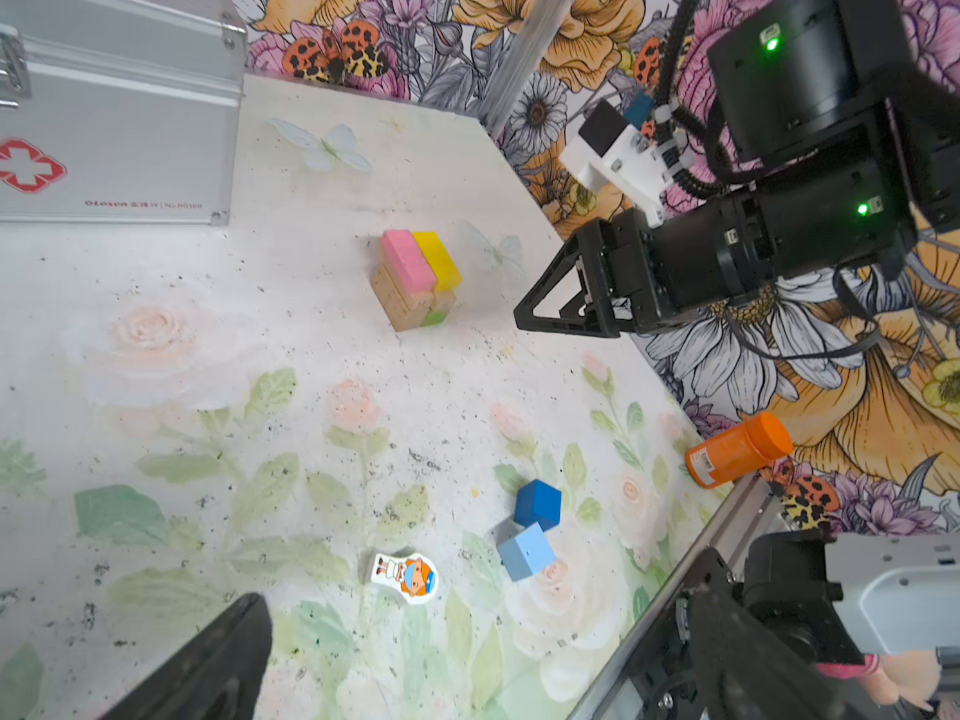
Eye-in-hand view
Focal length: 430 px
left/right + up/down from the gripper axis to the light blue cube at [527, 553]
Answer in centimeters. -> Go 4cm right and 19cm down.
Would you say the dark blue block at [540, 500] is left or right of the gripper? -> Right for the dark blue block at [540, 500].
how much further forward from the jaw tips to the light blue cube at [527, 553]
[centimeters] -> Approx. 19cm.
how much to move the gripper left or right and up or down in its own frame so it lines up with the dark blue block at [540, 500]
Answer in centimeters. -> The gripper should go 5cm right and 18cm down.
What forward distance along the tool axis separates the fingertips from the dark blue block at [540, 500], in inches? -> 9in in the pointing direction.
